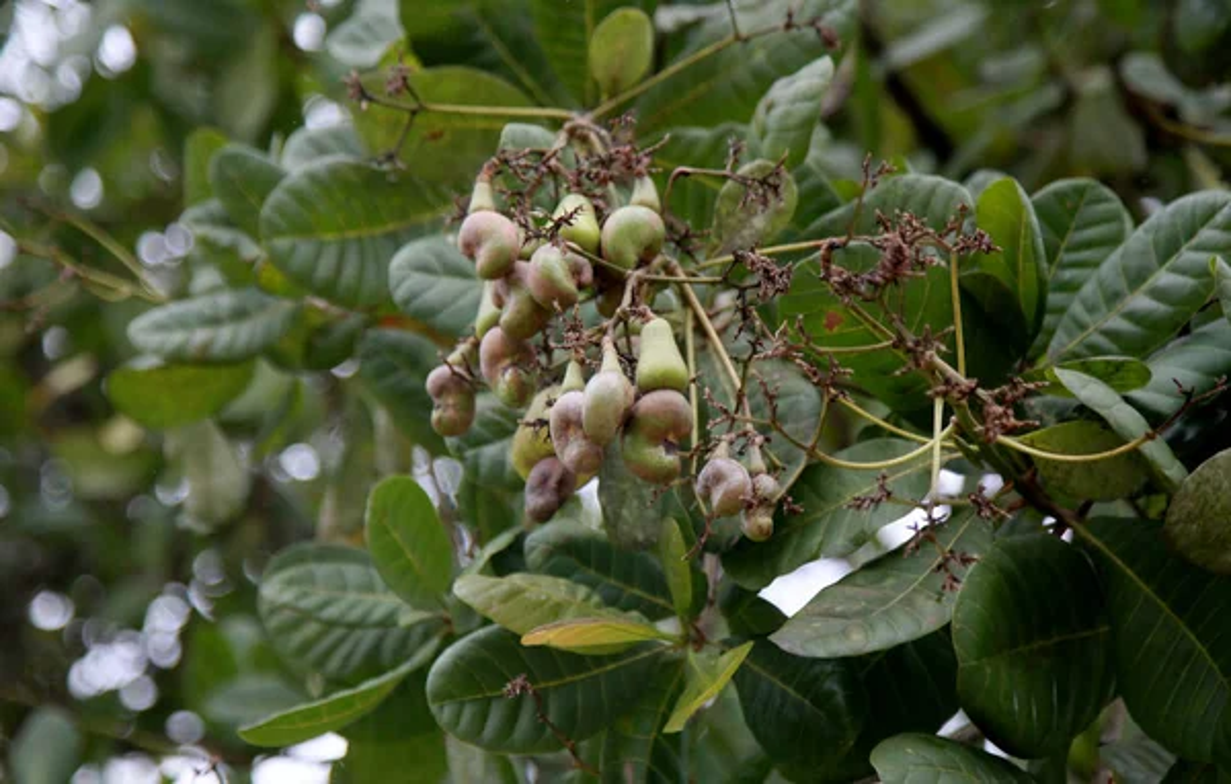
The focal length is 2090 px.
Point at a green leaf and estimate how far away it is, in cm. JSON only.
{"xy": [550, 682], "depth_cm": 112.8}
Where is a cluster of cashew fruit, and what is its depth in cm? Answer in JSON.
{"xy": [579, 401], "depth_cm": 98.1}
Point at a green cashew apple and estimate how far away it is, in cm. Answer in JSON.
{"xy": [573, 427], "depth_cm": 98.2}
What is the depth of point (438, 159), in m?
1.338
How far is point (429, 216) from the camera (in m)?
1.376
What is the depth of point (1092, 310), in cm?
116.8
